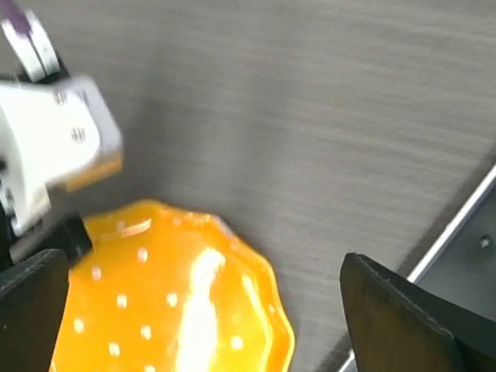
1. How far do the fingertips need to slide left or right to match up with the orange plate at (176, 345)? Measure in inches. Leave out the unit. Positive means right.
-0.9
2. camera to the orange plate distance pls
Measure in inches. Leave out the unit.
14.5
